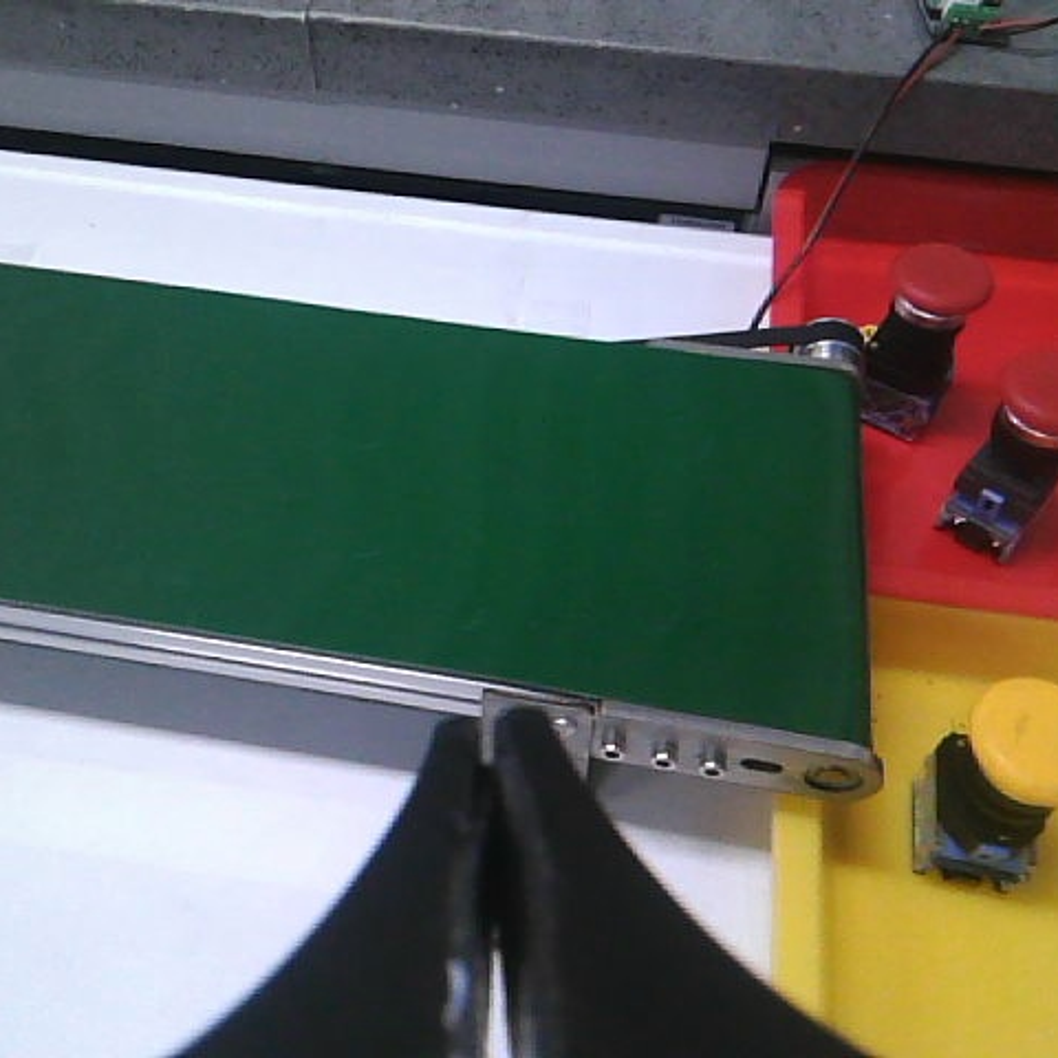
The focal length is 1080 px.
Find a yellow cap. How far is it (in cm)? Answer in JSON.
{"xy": [1041, 743], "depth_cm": 29.3}
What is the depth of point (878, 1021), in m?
0.317
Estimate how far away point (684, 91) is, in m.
0.493
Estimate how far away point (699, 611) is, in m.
0.328
